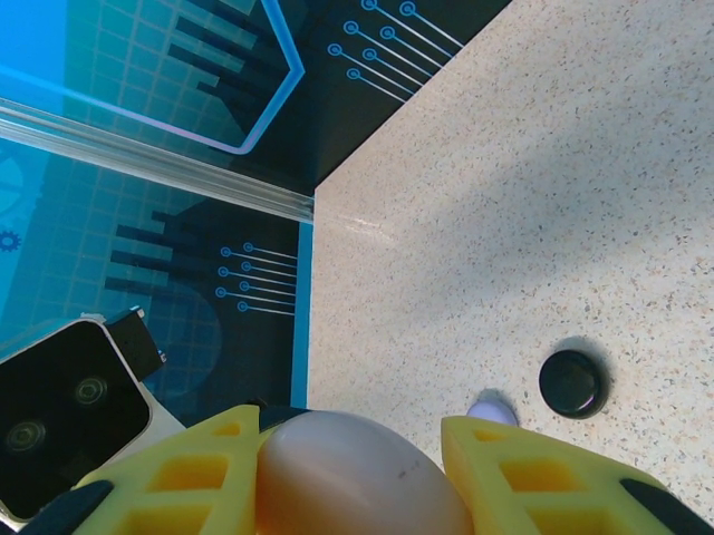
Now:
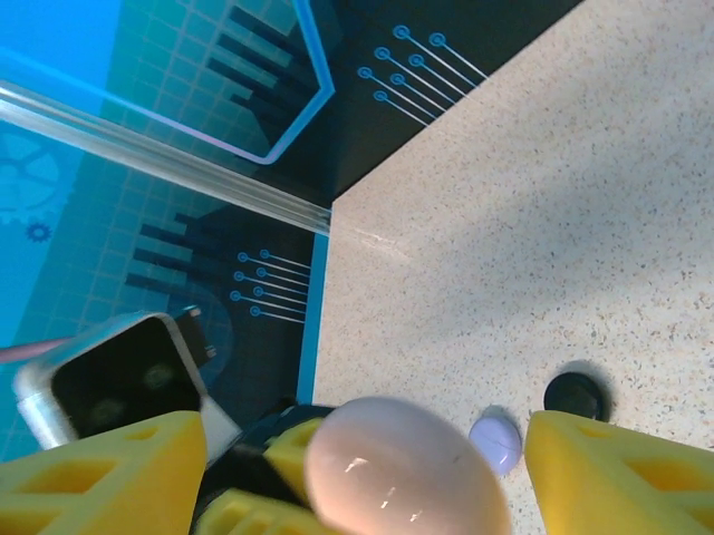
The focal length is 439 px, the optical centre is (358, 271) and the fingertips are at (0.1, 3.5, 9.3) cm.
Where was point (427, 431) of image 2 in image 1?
[375, 449]
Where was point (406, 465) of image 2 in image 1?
[348, 489]
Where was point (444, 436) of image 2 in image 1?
[392, 451]
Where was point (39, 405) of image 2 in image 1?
out of view
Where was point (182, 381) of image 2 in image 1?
[126, 393]
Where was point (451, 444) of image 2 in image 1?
[398, 459]
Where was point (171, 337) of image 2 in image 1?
[110, 343]
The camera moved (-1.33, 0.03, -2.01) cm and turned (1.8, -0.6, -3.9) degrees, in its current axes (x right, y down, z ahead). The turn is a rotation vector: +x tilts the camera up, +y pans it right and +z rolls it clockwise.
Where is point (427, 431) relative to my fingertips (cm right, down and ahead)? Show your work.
In image 1: (375, 449)
Lens distortion: small
Without the rotation = (375, 449) rotated by (-1.8, 0.6, 3.9) degrees = (367, 466)
Disparity in x = 367 - 427 = -60 px
Pixels from centre = 367 - 358 = 9 px
Depth = (focal length · move right - pixels from centre · move ahead) / disparity = (439 · (-1.33) - 9 · (-2.01)) / (-60) = (-583.87 - (-18.09)) / (-60) = -565.78 / (-60) = 9.4 cm
Right of the camera = (x - centre x) · depth / focal length = (427 - 358) · 9.4 / 439 = 1.5 cm
Down from the camera = (y - centre y) · depth / focal length = (431 - 271) · 9.4 / 439 = 3.4 cm
Offset = (right, down, depth) - fingertips = (1.5, 3.4, 9.4) - (0.1, 3.5, 9.3) = (1.4, -0.1, 0.1) cm
Between the fingers? yes
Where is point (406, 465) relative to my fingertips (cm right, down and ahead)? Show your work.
In image 1: (348, 489)
Lens distortion: small
Without the rotation = (348, 489) rotated by (-1.8, 0.6, 3.9) degrees = (337, 505)
Disparity in x = 337 - 406 = -69 px
Pixels from centre = 337 - 358 = -21 px
Depth = (focal length · move right - pixels from centre · move ahead) / disparity = (439 · (-1.33) - (-21) · (-2.01)) / (-69) = (-583.87 - 42.21) / (-69) = -626.08 / (-69) = 9.1 cm
Right of the camera = (x - centre x) · depth / focal length = (406 - 358) · 9.1 / 439 = 1.0 cm
Down from the camera = (y - centre y) · depth / focal length = (465 - 271) · 9.1 / 439 = 4.0 cm
Offset = (right, down, depth) - fingertips = (1.0, 4.0, 9.1) - (0.1, 3.5, 9.3) = (0.9, 0.5, -0.2) cm
Between the fingers? yes
